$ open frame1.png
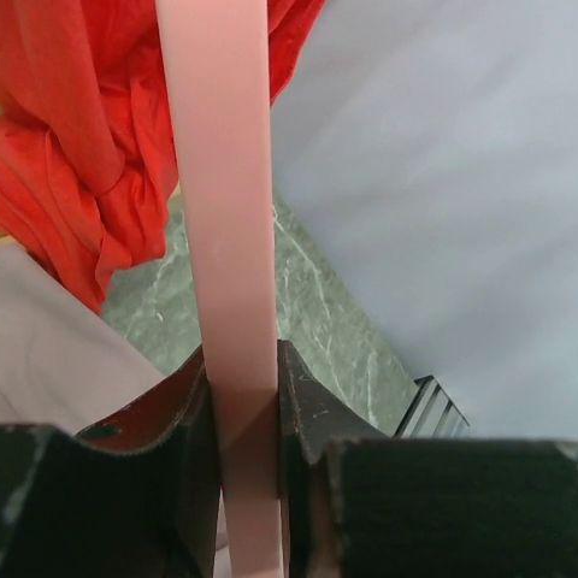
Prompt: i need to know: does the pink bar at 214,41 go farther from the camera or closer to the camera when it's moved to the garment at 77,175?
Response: farther

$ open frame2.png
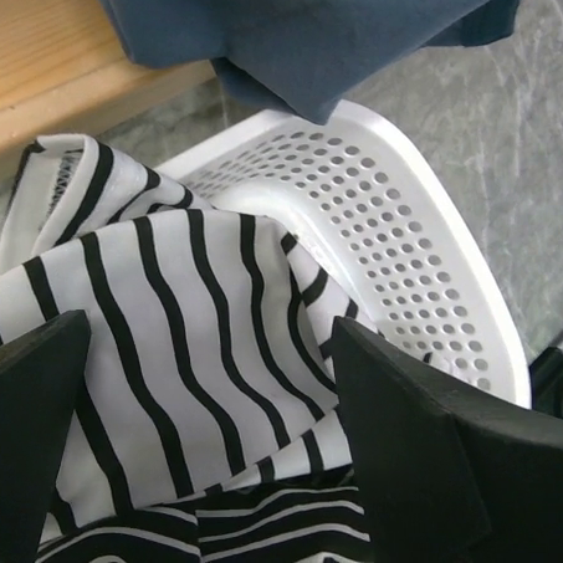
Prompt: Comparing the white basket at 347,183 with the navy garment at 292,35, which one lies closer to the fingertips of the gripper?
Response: navy garment

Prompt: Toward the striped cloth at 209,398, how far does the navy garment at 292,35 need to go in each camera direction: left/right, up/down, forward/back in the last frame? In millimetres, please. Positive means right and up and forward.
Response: -28, -122, -1

